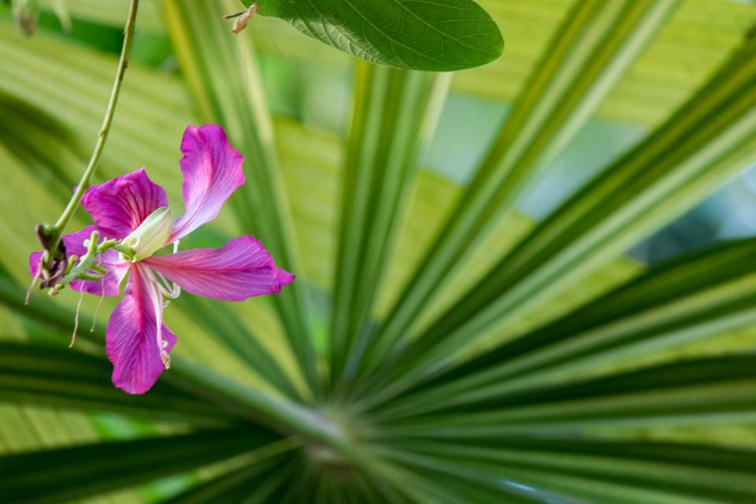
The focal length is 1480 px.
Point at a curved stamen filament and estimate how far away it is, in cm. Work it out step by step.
Position in the image: (158, 315)
Edge pixels: (149, 268), (167, 368)
Apparent size = √((167 - 149)² + (368 - 268)²) = 102 px
Actual size ≈ 4.1 cm
Distance = focal length · actual size / apparent size = 1480 · 4.1 / 102 = 59.5 cm
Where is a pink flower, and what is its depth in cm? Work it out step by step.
Position in the image: (171, 272)
Edge pixels: (114, 383), (220, 127)
Apparent size = √((220 - 114)² + (383 - 127)²) = 277 px
Actual size ≈ 11.1 cm
Distance = focal length · actual size / apparent size = 1480 · 11.1 / 277 = 59.3 cm
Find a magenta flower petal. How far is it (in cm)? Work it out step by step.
Position in the image: (224, 271)
Edge pixels: (144, 261), (292, 276)
Apparent size = √((292 - 144)² + (276 - 261)²) = 149 px
Actual size ≈ 5.9 cm
Distance = focal length · actual size / apparent size = 1480 · 5.9 / 149 = 58.6 cm
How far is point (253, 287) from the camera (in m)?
0.590
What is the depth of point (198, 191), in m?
0.587
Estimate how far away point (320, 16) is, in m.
0.552
